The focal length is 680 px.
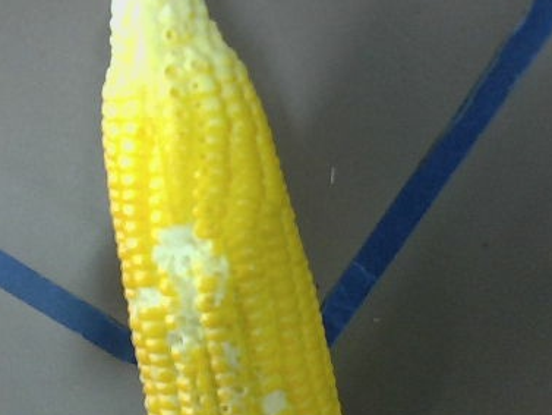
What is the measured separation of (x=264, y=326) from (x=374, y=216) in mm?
60

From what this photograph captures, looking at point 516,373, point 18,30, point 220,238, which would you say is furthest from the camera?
point 516,373

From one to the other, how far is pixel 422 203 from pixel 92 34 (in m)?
0.107

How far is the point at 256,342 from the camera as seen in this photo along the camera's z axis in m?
0.160

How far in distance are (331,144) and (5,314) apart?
11.1 cm

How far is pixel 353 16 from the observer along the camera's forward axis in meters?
0.196

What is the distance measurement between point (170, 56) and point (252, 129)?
25 mm

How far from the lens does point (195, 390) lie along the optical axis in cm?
16.0

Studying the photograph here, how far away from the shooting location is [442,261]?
0.680ft

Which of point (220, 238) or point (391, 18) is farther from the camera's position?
point (391, 18)

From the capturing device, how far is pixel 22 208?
198 millimetres

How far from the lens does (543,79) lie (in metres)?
0.202

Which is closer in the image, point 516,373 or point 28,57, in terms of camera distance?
point 28,57

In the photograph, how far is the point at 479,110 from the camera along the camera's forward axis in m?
0.202

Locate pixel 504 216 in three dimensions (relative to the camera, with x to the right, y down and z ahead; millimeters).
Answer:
(69, 3, 206)

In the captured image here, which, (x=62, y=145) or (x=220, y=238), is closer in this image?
(x=220, y=238)

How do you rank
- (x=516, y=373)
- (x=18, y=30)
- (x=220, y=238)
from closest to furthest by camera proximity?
(x=220, y=238) < (x=18, y=30) < (x=516, y=373)

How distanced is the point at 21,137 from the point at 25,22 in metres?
0.032

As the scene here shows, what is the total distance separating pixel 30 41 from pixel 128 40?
46 millimetres

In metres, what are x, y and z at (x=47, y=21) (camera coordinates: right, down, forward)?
(-0.064, -0.052, 0.192)

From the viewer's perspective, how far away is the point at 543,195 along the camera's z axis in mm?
206

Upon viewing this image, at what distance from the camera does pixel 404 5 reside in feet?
0.645

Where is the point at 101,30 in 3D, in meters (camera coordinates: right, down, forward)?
(-0.049, -0.050, 0.193)
